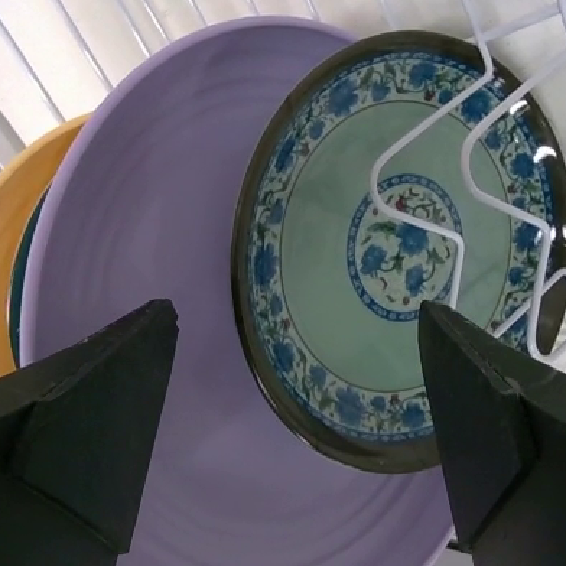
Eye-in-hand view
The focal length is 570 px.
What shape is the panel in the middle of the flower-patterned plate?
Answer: The panel in the middle is round.
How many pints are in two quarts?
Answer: Four pints
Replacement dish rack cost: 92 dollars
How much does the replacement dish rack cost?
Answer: 92 dollars
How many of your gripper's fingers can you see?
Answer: I can see two gripper fingers.
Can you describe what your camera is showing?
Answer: Several plates stand in a white wire rack, with a floral-patterned one in front of a large plain purple one, and dark gripper fingers reach in from the lower corners.
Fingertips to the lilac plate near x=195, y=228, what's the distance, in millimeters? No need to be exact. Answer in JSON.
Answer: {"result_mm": 40}
